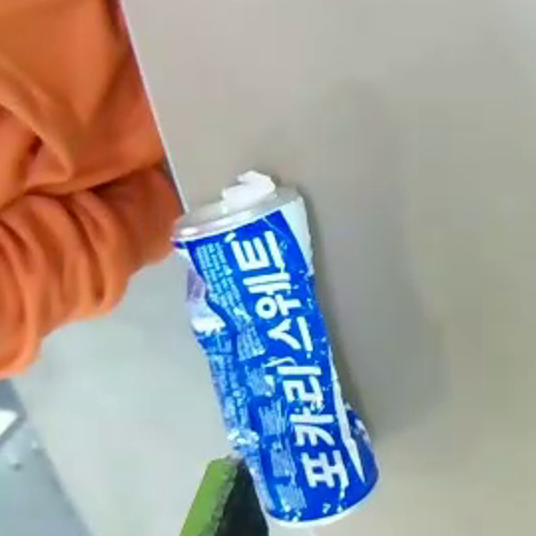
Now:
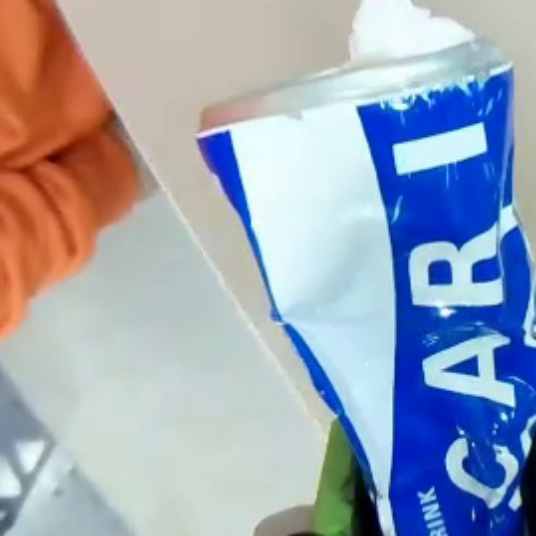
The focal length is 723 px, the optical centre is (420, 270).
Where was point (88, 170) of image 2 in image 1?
[132, 207]
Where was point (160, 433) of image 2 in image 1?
[133, 434]
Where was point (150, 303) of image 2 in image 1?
[150, 305]
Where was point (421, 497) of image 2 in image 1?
moved
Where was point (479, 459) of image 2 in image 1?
moved
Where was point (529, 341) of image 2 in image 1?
moved
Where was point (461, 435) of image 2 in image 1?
moved
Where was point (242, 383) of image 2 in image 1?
hidden
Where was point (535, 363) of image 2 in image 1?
on the gripper
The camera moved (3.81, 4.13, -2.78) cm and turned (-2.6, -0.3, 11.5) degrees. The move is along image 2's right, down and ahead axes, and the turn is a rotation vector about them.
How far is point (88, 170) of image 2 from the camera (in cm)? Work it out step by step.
In image 1: (132, 207)
Lens distortion: too large to triangulate
Depth by eye ~ 40.8 cm
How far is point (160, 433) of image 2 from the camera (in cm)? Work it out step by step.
In image 1: (133, 434)
Lens distortion: too large to triangulate
Depth by eye ~ 142.5 cm
